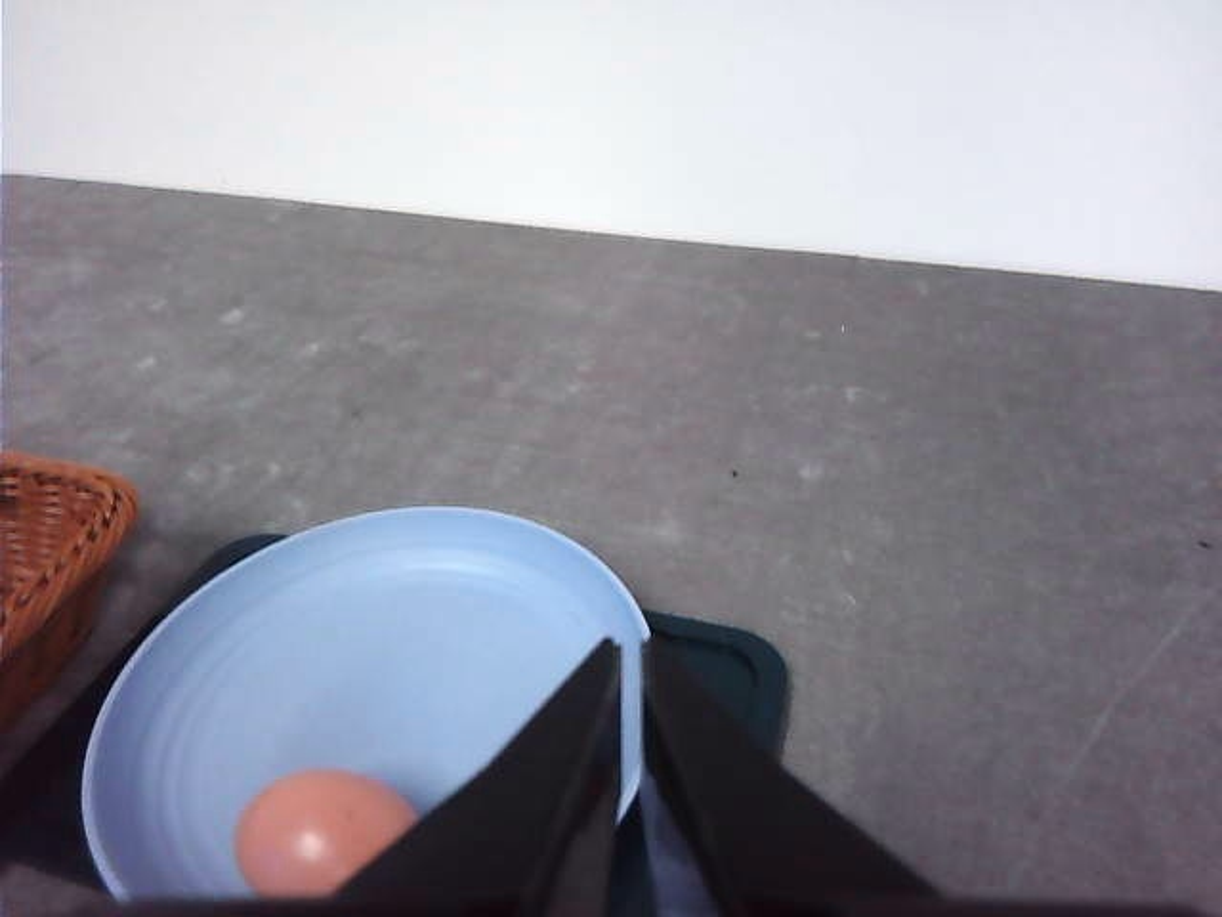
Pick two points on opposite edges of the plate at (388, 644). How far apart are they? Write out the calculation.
Real span ≈ 19.8 cm
Opposite edges: (88, 751), (646, 633)
Apparent span = √((646 − 88)² + (751 − 633)²) = 570 px
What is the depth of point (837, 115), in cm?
61.6
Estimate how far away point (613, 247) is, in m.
0.690
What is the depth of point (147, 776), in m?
0.305
